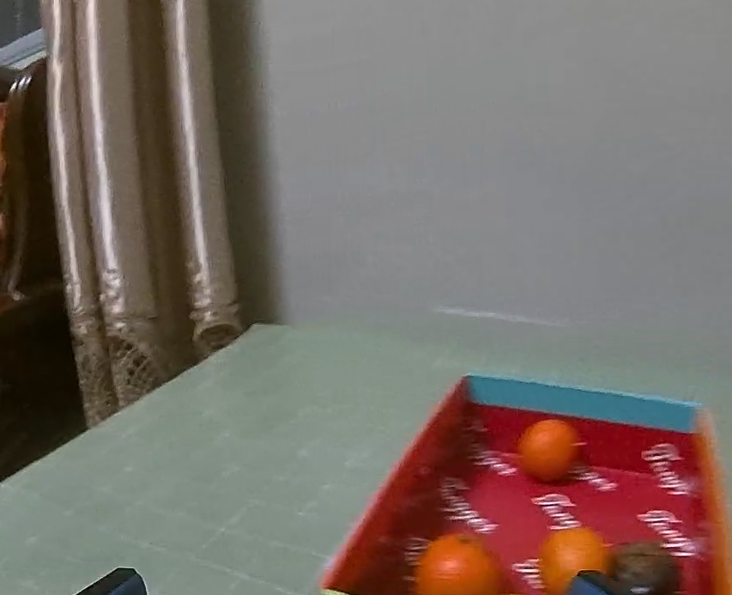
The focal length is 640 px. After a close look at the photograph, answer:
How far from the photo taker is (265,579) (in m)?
0.316

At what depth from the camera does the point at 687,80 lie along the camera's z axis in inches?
21.88

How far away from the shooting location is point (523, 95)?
0.635 m

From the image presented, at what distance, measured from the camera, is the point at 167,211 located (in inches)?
29.73

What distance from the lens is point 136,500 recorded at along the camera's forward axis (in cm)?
39.5

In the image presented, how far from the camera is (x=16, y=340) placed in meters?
0.748

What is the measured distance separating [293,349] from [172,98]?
13.18 inches

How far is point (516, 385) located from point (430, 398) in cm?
12.9

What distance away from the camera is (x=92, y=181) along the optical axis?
0.697 m

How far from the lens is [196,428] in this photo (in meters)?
0.501

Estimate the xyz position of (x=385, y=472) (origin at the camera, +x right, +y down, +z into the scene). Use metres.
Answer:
(0.014, 0.118, 0.425)

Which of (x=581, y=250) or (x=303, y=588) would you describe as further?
(x=581, y=250)

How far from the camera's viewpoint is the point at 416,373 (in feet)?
1.968

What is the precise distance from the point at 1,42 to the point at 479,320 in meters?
1.286

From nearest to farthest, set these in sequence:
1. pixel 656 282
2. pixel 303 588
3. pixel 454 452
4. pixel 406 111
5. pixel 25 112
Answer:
pixel 303 588, pixel 454 452, pixel 656 282, pixel 406 111, pixel 25 112

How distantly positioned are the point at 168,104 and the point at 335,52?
0.204 meters

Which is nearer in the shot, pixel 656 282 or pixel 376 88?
pixel 656 282

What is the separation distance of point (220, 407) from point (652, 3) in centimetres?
56.9

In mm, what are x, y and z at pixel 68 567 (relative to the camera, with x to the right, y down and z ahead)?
(-176, 151, 323)

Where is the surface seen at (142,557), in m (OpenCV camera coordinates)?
(-0.131, 0.146, 0.335)

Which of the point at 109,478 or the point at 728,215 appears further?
the point at 728,215

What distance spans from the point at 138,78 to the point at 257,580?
60.2 centimetres

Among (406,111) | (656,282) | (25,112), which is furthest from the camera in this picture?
(25,112)
